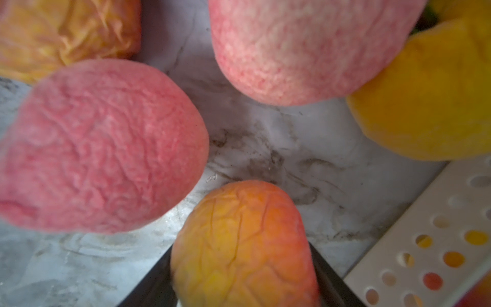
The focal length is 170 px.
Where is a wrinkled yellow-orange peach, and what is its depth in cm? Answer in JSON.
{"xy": [241, 257], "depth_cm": 6.1}
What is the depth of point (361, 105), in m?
0.079
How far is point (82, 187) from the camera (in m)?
0.046
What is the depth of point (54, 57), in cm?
6.1
